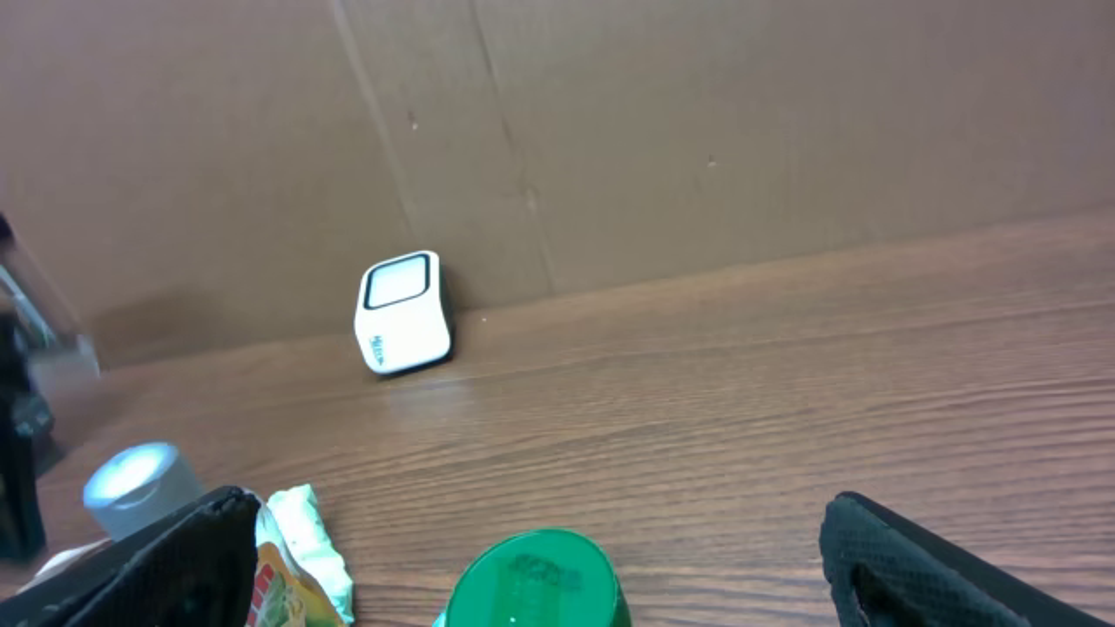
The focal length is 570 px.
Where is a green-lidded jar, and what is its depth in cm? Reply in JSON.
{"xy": [540, 582], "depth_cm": 20.9}
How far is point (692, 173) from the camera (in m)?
0.57
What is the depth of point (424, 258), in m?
0.62
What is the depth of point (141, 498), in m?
0.19
